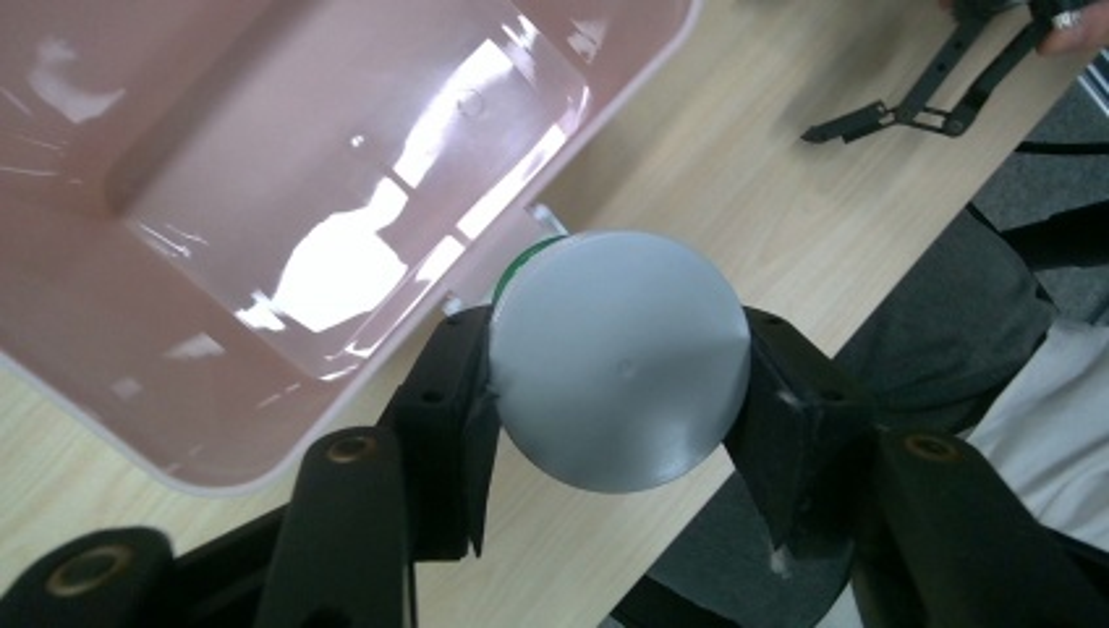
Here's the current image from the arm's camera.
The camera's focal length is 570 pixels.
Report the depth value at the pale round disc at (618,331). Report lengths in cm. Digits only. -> 8.6
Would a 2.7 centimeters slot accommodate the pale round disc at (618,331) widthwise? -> nope
